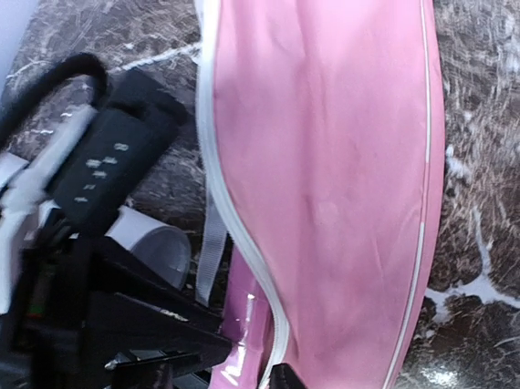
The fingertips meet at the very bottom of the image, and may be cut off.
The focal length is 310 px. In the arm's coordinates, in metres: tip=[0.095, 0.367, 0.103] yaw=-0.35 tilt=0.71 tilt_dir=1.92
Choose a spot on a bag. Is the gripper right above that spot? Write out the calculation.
Bag: at (322, 118)
Going straight down, the gripper lands at: (285, 328)
Gap right in the image ~ 0.023 m
Gap up in the image ~ 0.110 m
Image right, in the arm's axes = (cos(yaw), sin(yaw)) = (cos(-0.35), sin(-0.35)) = (0.939, -0.343)
Image up, in the arm's axes = (-sin(yaw), cos(yaw)) = (0.343, 0.939)
Move = gap right * image right + gap up * image up = 0.023 * (0.939, -0.343) + 0.110 * (0.343, 0.939) = (0.059, 0.095) m
Goal = tip + move = (0.095, 0.367) + (0.059, 0.095) = (0.154, 0.462) m
Distance to move = sqrt(0.059**2 + 0.095**2) = 0.112 m
Lined up (within 0.02 m)? 0.112 >= 0.02, so no
